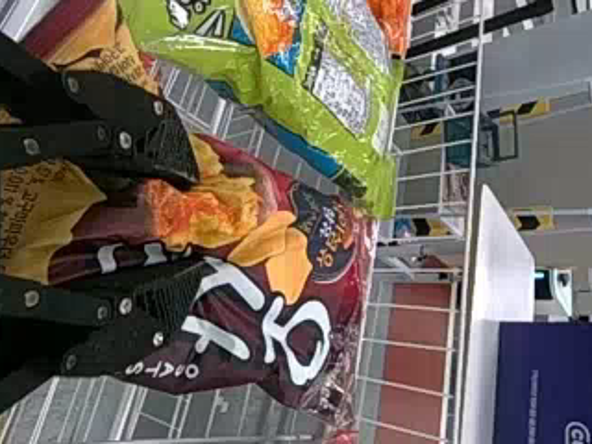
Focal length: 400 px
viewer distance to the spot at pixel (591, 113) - 1.803 metres
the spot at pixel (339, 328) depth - 0.262 metres
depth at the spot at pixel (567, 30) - 1.874 metres
